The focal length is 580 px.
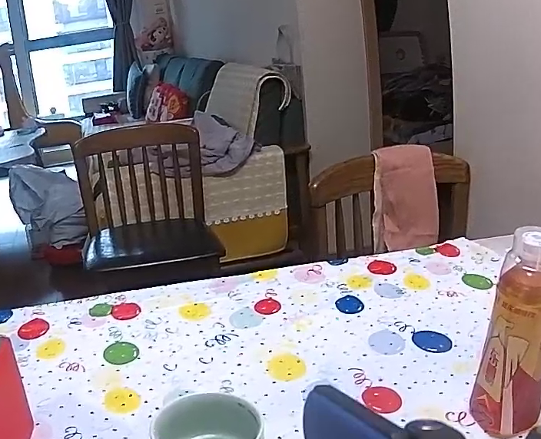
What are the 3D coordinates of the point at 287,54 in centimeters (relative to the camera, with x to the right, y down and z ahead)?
(9.5, -69.6, 237.5)

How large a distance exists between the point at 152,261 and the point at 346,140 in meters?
1.08

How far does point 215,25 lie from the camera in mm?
3340

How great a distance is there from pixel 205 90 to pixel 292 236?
1.07 meters

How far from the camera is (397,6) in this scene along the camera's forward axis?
16.808 ft

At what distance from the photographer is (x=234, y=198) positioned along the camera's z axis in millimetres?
2141

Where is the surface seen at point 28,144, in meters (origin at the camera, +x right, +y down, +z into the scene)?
(-1.544, -0.504, 3.455)

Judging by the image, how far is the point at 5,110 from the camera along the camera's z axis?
4.44m

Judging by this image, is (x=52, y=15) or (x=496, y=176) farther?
(x=52, y=15)

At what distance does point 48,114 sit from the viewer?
476.3cm

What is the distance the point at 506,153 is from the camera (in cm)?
120.8

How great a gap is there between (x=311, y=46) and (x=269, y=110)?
0.32m

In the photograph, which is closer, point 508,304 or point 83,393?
point 508,304

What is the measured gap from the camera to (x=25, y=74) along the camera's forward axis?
4.70m

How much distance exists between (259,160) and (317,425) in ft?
6.70

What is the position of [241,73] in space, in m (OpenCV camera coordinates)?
(-0.109, -0.642, 2.481)

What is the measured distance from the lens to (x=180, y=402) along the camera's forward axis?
1.426 ft

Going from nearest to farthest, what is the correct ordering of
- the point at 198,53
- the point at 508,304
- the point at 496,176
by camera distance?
the point at 508,304 < the point at 496,176 < the point at 198,53

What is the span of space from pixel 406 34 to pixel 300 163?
135.34 inches

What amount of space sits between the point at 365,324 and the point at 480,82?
0.81 meters

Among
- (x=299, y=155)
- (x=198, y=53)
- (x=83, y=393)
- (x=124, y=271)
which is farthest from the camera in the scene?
(x=198, y=53)

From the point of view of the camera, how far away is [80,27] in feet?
15.63

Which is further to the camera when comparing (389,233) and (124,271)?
(124,271)
